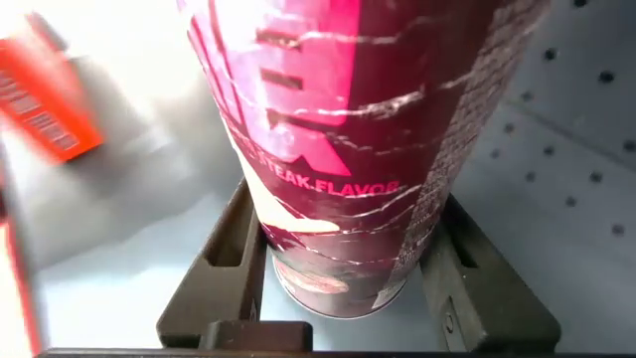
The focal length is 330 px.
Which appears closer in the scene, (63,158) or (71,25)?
(63,158)

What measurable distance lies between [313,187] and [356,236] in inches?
0.79

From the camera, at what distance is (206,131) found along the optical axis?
31.0 centimetres

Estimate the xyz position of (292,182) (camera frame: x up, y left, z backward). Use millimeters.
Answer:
(-1, 5, -64)

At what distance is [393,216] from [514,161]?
18.7 centimetres

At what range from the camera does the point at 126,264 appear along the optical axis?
0.233m

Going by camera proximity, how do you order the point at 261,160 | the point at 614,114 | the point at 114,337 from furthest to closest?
the point at 114,337 → the point at 614,114 → the point at 261,160

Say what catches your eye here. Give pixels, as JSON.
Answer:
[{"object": "chips can", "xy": [348, 139]}]

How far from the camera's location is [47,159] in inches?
12.11

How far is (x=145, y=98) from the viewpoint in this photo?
0.349 meters

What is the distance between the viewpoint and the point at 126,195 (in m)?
0.271

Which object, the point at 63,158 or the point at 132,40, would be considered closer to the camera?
the point at 63,158

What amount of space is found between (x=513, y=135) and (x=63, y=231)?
0.338 meters

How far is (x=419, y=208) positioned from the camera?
72mm

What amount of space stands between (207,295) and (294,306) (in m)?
0.134

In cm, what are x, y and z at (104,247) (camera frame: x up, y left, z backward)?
(-5.2, 15.9, -24.3)

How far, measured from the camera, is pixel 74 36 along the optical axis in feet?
1.440

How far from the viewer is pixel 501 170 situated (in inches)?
8.95
